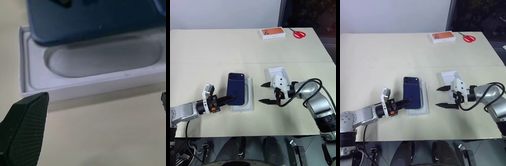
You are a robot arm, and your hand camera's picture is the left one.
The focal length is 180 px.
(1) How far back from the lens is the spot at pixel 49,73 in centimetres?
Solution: approx. 19.4cm
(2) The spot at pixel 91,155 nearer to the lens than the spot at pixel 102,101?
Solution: yes
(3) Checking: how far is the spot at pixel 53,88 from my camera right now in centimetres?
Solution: approx. 17.3cm
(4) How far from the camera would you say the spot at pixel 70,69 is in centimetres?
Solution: approx. 19.7cm
